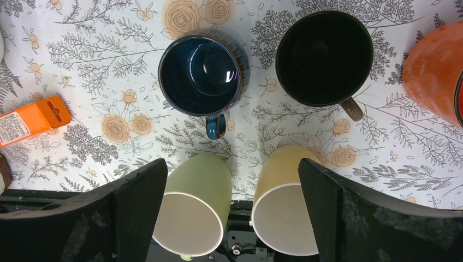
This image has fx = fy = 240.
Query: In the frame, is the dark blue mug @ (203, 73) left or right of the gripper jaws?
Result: Left.
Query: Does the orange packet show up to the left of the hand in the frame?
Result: Yes.
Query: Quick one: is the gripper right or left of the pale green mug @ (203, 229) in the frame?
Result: Right.
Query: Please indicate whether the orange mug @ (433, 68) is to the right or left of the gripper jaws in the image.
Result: Right.
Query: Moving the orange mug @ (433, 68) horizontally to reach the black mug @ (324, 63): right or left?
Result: Left.
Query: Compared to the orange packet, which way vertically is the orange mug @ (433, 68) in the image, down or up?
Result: Up.
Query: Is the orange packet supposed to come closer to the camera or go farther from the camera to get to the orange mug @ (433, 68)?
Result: Closer.
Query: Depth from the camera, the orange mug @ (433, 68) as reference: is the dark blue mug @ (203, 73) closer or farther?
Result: Farther.
